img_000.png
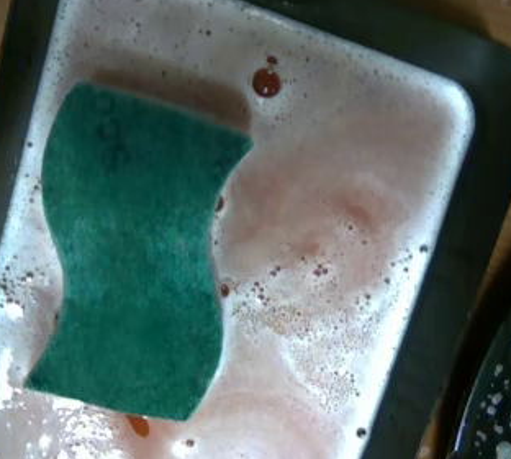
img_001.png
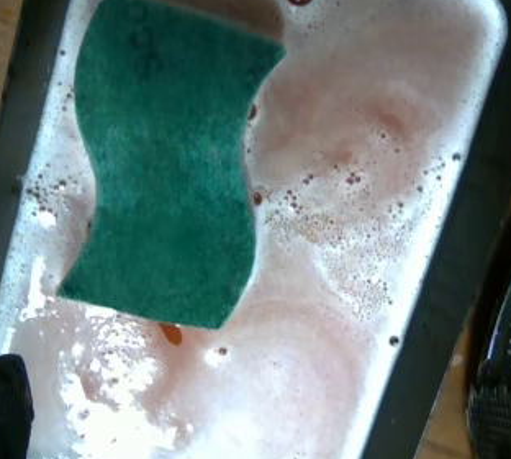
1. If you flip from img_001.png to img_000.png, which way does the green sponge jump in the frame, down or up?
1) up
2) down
2
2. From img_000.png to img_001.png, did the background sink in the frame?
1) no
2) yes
1
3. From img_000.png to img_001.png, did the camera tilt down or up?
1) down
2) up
1
